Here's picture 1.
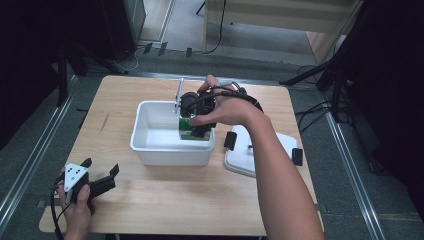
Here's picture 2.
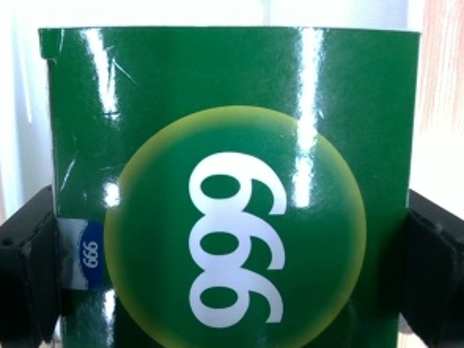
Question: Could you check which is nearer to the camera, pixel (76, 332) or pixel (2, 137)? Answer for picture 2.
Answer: pixel (76, 332)

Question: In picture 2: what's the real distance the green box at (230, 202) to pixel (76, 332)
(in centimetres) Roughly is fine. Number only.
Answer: 5

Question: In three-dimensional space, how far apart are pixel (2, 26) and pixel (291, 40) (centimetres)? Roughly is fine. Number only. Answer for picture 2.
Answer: 23

